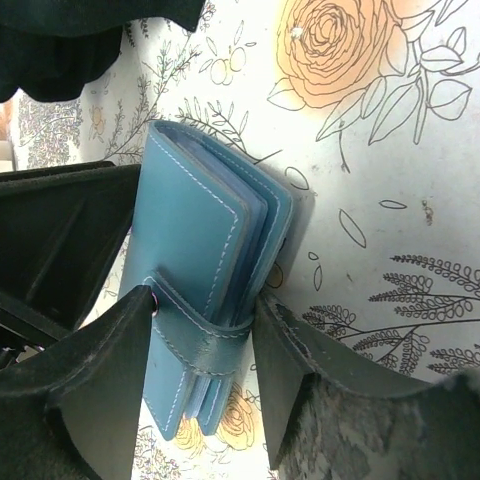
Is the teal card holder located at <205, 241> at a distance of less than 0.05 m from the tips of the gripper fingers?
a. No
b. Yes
b
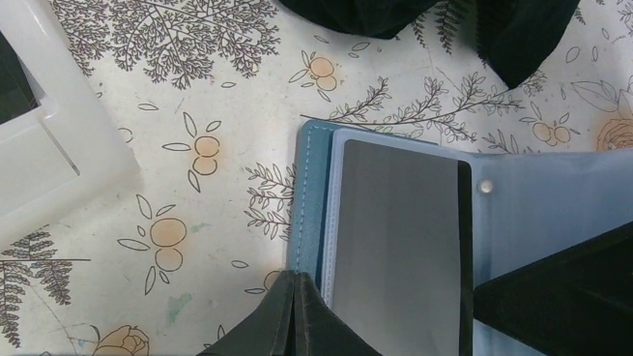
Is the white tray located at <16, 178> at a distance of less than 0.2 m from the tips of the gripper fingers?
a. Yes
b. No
a
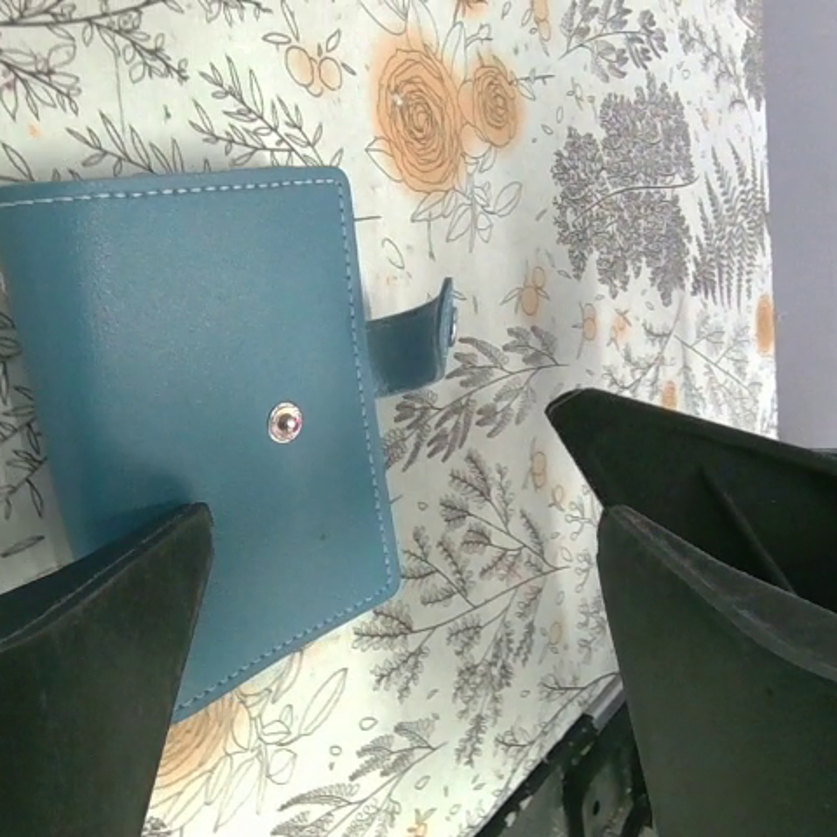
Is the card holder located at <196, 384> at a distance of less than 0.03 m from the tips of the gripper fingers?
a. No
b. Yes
a
